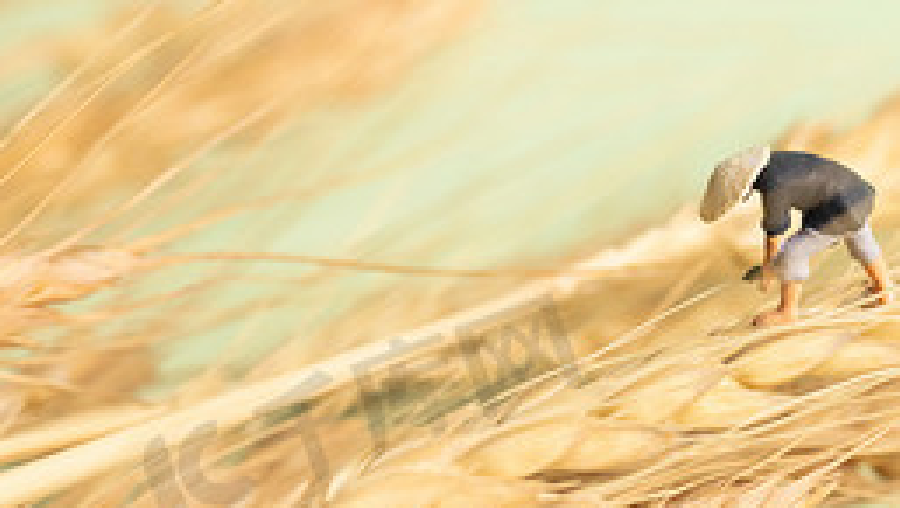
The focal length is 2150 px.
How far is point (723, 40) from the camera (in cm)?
22.4
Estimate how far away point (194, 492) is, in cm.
17.2
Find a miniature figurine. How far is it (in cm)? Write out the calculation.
Position in the image: (817, 208)
Edges: (726, 159), (891, 299)
Apparent size = sqrt((891 - 726)^2 + (299 - 159)^2) = 216 px
True size: about 1.6 cm
Depth = focal length * true size / apparent size = 2150 * 1.6 / 216 = 15.9 cm
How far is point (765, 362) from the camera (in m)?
0.162
